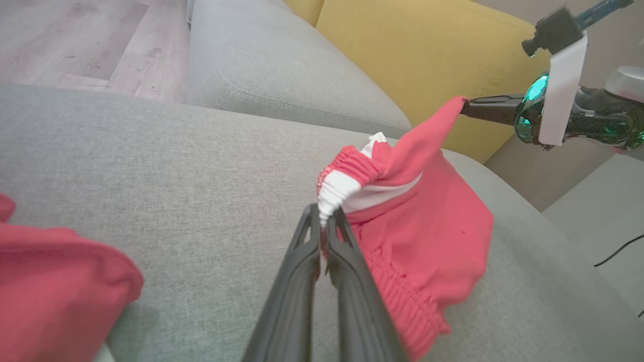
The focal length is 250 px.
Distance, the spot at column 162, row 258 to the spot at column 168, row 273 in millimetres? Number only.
10
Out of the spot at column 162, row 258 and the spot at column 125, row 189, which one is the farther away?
spot at column 125, row 189
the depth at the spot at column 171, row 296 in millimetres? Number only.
126
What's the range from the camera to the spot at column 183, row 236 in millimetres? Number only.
152
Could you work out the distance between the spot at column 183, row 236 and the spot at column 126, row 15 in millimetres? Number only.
1823
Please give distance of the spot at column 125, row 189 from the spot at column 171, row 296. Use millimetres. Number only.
86
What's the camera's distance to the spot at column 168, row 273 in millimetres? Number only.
133
